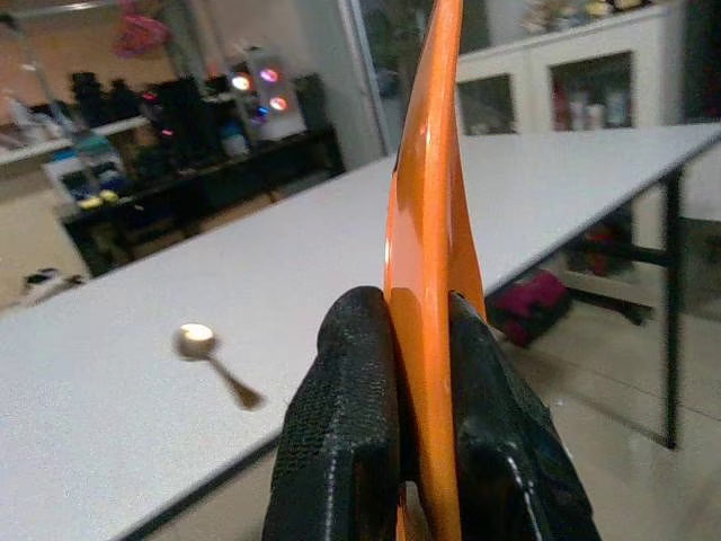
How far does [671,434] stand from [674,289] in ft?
1.08

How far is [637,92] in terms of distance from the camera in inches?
43.57

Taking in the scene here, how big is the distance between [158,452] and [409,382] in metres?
0.35

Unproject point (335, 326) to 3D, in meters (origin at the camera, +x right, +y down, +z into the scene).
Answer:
(-0.005, 0.010, 0.078)

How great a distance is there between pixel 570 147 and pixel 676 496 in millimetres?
689

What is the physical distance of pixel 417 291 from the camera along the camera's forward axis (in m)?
0.07

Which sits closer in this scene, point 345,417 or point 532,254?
point 345,417

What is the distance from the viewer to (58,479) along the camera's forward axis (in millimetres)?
353

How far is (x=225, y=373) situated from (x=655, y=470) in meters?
0.93

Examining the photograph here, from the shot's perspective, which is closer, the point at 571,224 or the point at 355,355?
the point at 355,355

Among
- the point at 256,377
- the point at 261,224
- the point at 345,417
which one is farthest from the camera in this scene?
the point at 261,224

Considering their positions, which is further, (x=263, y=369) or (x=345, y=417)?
(x=263, y=369)

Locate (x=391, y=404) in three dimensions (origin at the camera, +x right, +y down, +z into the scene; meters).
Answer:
(0.004, 0.018, 0.063)

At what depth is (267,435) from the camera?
34.1 cm

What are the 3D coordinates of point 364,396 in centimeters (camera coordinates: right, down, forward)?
(0.0, 1.7, 6.2)

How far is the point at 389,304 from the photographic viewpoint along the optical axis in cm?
8.7

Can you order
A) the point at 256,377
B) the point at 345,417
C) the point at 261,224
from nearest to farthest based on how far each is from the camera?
the point at 345,417 < the point at 256,377 < the point at 261,224

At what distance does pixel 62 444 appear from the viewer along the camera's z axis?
0.39m

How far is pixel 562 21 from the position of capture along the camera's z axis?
1.40 metres

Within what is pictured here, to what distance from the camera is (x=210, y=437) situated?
1.166 feet

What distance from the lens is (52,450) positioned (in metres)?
0.39

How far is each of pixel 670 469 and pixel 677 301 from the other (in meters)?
0.36

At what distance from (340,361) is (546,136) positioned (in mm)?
943
